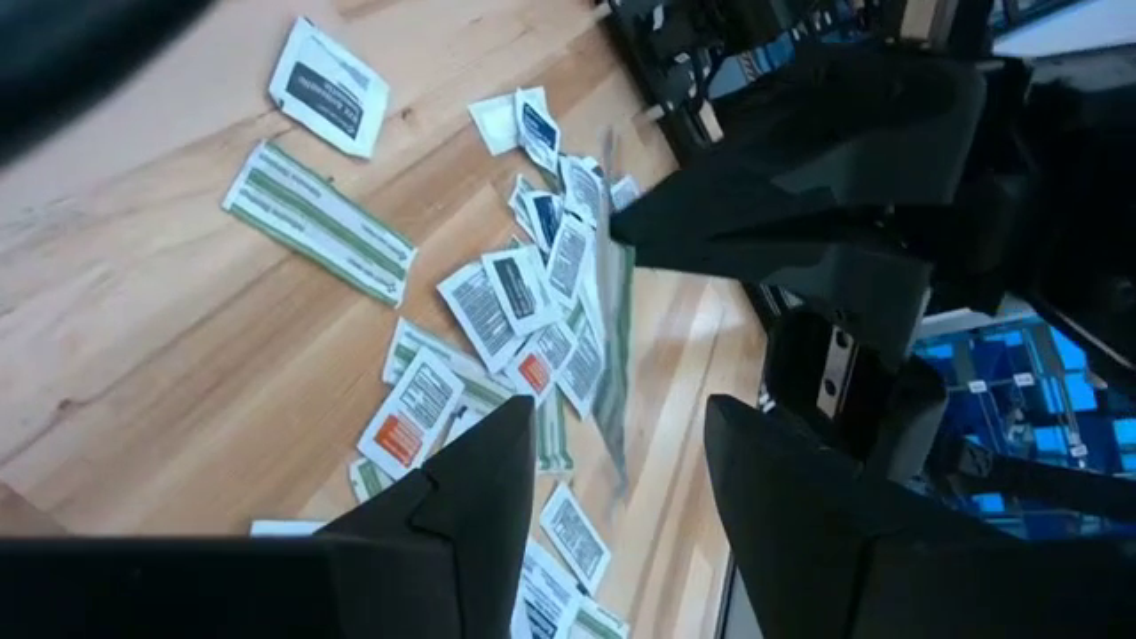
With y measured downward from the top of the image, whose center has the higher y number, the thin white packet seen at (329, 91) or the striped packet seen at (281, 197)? the striped packet
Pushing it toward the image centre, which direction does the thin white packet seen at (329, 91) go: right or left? right
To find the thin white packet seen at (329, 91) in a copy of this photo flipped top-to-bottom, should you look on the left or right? left
